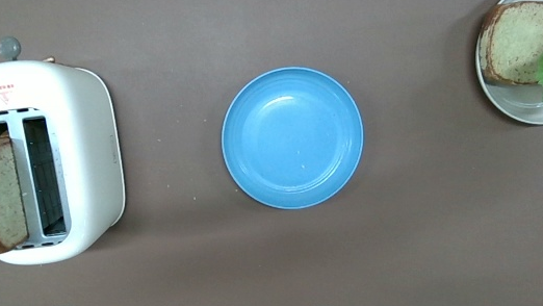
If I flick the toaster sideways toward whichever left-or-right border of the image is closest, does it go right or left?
left
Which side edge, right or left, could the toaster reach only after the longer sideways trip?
right
